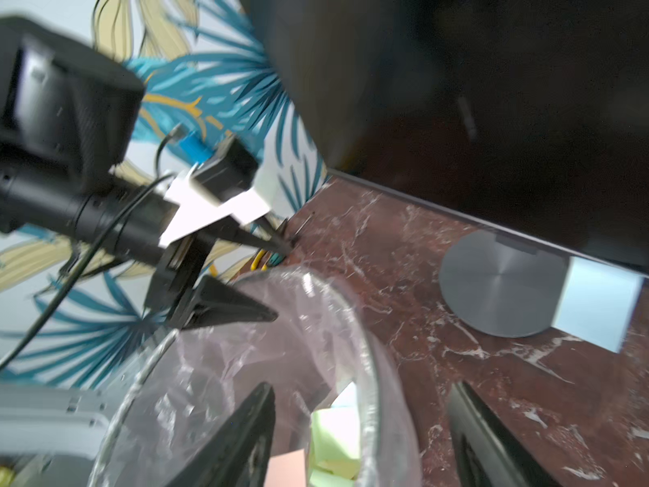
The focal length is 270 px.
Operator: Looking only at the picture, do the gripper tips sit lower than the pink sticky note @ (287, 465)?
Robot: No.
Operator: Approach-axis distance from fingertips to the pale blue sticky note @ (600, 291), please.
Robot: To be level with the pale blue sticky note @ (600, 291), the gripper must still advance 15.3cm.
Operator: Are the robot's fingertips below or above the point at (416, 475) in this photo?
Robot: In the photo, the robot's fingertips are above the point at (416, 475).
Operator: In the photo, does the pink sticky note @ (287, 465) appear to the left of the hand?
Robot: Yes
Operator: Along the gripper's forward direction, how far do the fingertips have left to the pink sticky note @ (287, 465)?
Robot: Projected onto the approach axis, the distance from the fingertips to the pink sticky note @ (287, 465) comes to 9.4cm.
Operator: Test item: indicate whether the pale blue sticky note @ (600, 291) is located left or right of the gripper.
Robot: With the gripper as reference, the pale blue sticky note @ (600, 291) sits to the right.
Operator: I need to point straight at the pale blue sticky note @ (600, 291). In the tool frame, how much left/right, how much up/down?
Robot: The alignment correction needed for the pale blue sticky note @ (600, 291) in gripper coordinates is 23.0cm to the right and 7.2cm down.
